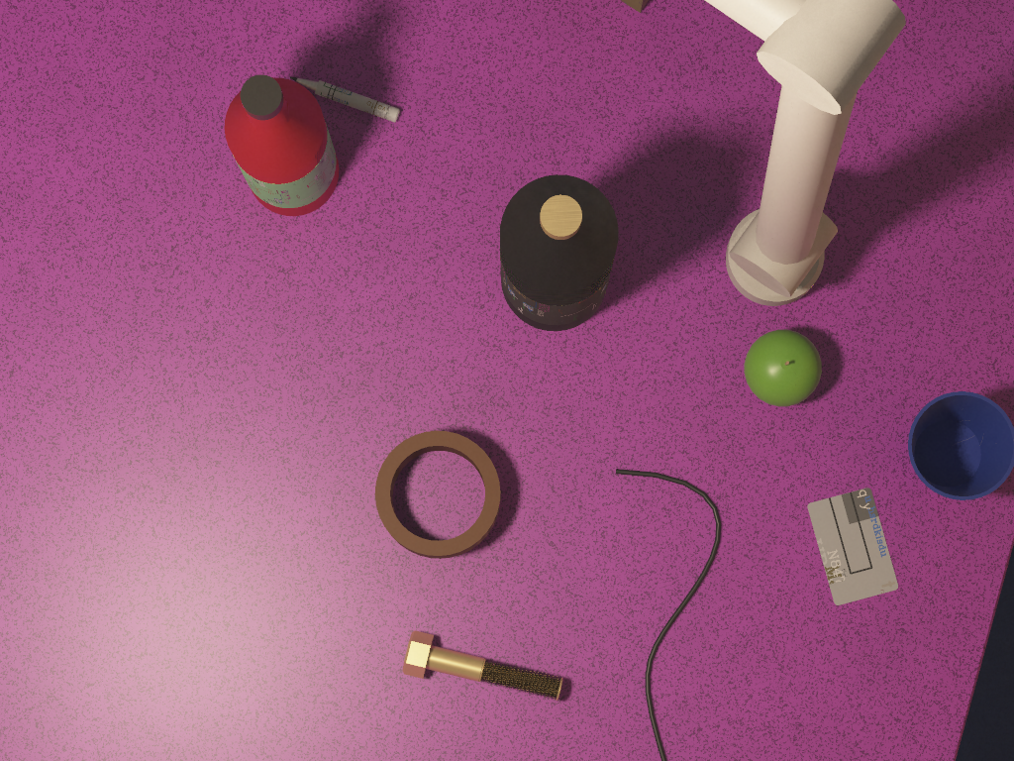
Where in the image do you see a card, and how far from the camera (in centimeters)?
[853, 546], 230.1 centimeters

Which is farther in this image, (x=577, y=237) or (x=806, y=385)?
(x=806, y=385)

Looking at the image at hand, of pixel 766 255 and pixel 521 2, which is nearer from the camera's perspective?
pixel 766 255

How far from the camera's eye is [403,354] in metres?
2.32

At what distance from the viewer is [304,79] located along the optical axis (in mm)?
2335

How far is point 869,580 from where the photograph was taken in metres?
2.30

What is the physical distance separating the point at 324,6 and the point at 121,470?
0.42 metres

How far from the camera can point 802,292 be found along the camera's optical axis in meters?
2.29

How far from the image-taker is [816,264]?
2.29 meters

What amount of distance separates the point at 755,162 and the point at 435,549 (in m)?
0.42

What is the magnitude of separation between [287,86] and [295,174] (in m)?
0.07

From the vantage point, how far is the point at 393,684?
90.17 inches

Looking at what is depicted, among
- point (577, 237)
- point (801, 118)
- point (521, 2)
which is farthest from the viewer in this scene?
point (521, 2)

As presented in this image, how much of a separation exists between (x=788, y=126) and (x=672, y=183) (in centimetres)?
55.3

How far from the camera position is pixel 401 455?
2262mm

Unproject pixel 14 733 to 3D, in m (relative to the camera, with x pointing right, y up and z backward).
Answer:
(-0.398, -0.285, -2.286)

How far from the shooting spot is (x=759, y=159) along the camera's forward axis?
7.665 feet

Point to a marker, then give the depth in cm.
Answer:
[351, 99], 233.0 cm

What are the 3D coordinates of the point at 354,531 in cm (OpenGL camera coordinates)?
(-12.5, -12.3, -230.4)
